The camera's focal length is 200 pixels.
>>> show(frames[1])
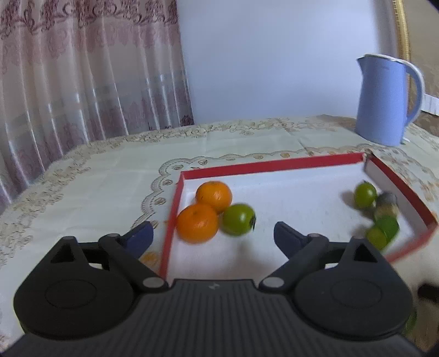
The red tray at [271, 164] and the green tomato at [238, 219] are 118 millimeters apart.
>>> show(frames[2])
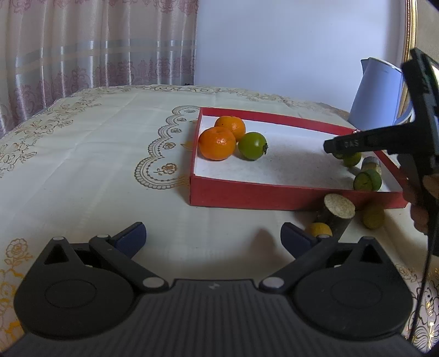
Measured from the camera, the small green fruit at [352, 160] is 260 millimeters away.
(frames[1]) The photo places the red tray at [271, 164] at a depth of 286 millimeters.
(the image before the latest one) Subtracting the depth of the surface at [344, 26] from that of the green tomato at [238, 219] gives -460 millimeters.
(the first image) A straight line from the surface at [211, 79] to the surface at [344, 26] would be 840 millimeters long.
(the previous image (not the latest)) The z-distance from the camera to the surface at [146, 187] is 326 millimeters.
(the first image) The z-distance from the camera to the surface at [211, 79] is 1135 millimeters.
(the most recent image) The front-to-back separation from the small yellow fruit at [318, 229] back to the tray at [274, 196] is 31 millimeters.
